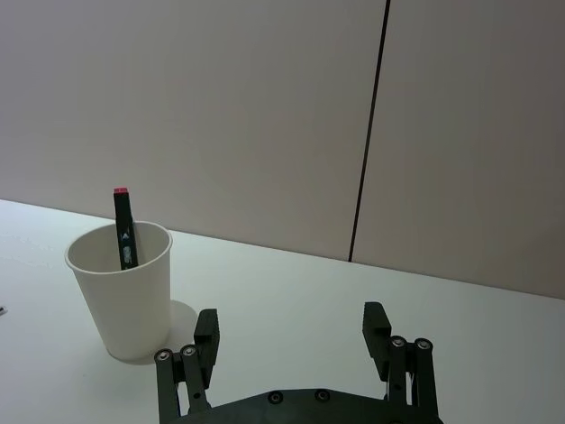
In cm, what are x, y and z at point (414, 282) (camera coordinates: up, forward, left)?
(-9.3, 46.7, -17.3)

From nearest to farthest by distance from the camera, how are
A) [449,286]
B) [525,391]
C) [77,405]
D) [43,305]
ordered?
[77,405]
[525,391]
[43,305]
[449,286]

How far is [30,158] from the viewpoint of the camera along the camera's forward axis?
57.5cm

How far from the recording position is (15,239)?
0.517m

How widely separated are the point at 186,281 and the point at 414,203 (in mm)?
306

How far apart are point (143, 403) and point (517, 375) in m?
0.357

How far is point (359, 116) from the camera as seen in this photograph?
0.418m

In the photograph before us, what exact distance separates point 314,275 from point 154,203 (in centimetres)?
27.4

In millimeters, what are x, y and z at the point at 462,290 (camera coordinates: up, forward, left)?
(-101, 457, -233)

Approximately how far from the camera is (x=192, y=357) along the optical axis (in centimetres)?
13.8

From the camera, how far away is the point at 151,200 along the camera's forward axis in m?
0.552

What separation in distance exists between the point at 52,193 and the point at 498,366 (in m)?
0.681

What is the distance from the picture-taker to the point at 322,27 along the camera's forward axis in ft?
1.270

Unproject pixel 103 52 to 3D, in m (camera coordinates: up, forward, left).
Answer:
(0.210, 0.465, 0.237)

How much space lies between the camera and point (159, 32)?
435 millimetres

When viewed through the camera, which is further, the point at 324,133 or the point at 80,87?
the point at 80,87

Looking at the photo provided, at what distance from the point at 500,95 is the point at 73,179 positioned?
23.91 inches

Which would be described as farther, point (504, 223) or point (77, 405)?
point (504, 223)

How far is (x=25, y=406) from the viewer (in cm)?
30.3

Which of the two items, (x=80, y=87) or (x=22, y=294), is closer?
(x=22, y=294)

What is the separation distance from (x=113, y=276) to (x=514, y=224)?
17.22 inches

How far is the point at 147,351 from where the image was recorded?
13.58 inches

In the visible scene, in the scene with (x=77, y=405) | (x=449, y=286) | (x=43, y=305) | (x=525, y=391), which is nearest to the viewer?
(x=77, y=405)
